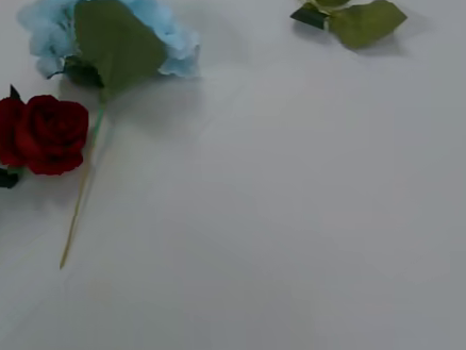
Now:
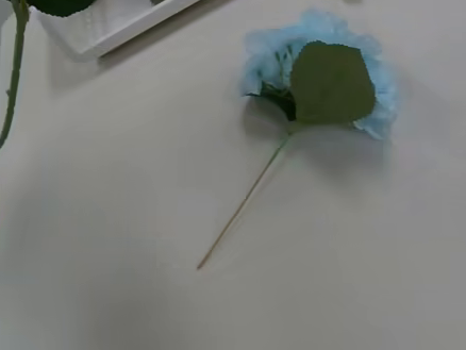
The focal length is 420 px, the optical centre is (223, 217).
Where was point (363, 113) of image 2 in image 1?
[161, 59]
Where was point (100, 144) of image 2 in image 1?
out of view
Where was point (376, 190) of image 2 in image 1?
[199, 130]
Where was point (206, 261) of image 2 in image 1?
[67, 255]
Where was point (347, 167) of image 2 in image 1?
[168, 116]
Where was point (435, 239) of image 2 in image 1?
[260, 158]
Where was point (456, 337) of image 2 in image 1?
[298, 241]
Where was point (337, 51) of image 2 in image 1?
[102, 5]
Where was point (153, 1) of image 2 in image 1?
out of view
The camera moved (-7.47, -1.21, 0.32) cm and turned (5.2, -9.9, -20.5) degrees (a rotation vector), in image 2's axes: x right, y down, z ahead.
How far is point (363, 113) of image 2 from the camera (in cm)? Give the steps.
Same point in image 1: (161, 59)
Lens distortion: small
Without the rotation = (161, 59) rotated by (-5.2, 9.9, 20.5) degrees = (284, 102)
Parallax in x = 284 − 363 = -79 px
Pixels from centre = 284 − 223 = 61 px
Depth = (focal length × move right − pixels from centre × move ahead) ÷ parallax = (420 × (-7.47) − 61 × 0.32) ÷ (-79) = (-3137.4 − 19.52) ÷ (-79) = -3156.92 ÷ (-79) = 40.0 cm
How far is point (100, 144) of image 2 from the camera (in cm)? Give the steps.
Same point in image 1: out of view, so can't triangulate
Depth ≈ 58.7 cm
